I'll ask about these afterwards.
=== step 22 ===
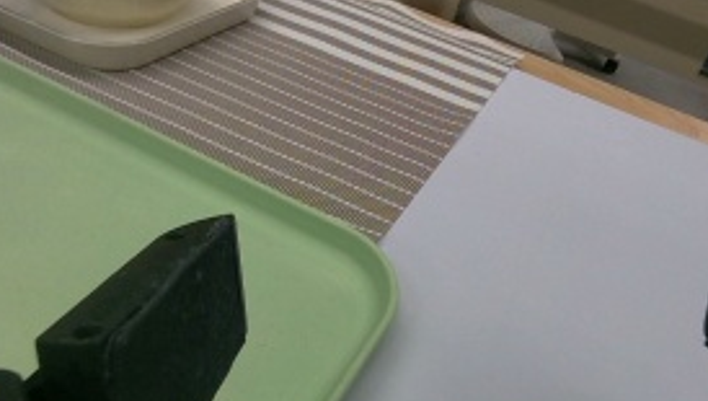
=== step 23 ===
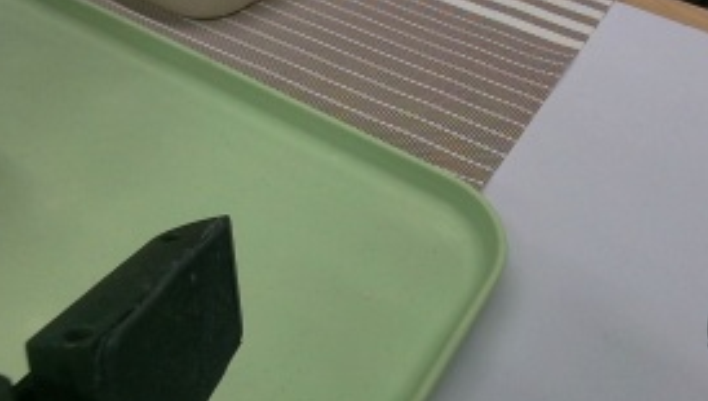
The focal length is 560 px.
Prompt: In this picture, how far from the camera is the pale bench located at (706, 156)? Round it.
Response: 25 cm.

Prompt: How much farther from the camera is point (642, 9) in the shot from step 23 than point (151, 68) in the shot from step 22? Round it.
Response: 6 cm.

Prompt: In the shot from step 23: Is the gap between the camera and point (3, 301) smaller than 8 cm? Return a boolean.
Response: False

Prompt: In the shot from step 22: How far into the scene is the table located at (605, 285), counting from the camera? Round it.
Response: 24 cm.

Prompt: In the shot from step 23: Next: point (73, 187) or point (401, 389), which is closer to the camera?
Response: Point (401, 389).

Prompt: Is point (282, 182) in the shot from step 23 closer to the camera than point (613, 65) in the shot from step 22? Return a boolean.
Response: True

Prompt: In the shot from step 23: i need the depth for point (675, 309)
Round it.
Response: 19 cm.

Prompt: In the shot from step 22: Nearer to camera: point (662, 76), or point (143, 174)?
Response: Point (143, 174).

